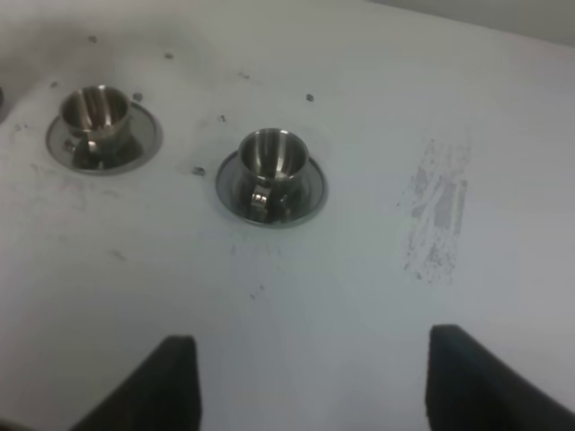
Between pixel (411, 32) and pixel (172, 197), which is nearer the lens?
pixel (172, 197)
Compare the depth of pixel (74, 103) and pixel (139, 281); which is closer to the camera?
pixel (139, 281)
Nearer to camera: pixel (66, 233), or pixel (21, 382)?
pixel (21, 382)
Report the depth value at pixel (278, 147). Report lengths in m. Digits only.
0.463
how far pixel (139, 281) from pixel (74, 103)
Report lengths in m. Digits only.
0.174
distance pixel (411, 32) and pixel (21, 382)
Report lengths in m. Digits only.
0.544
